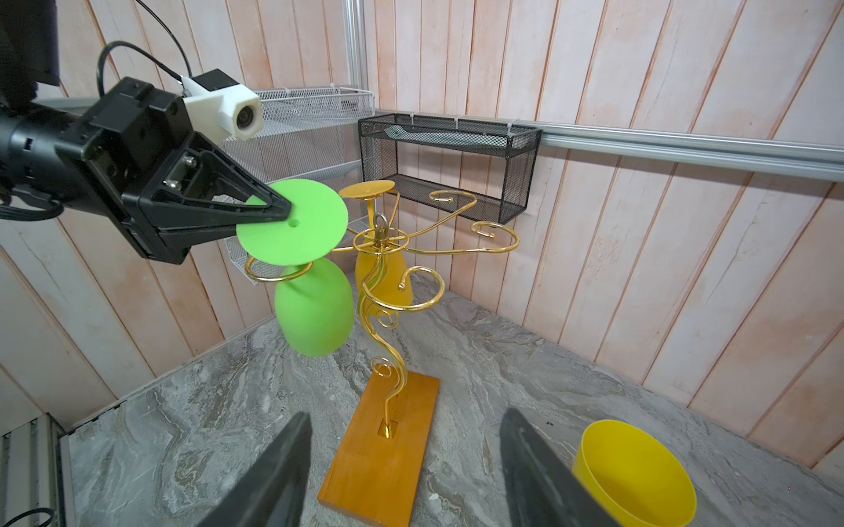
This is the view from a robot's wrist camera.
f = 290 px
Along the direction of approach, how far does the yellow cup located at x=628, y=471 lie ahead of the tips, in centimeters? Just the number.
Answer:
11.9
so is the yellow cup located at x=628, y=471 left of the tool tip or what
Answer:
No.
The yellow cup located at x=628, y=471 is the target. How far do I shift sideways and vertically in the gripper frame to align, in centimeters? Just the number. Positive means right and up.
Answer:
[22.8, -22.7]
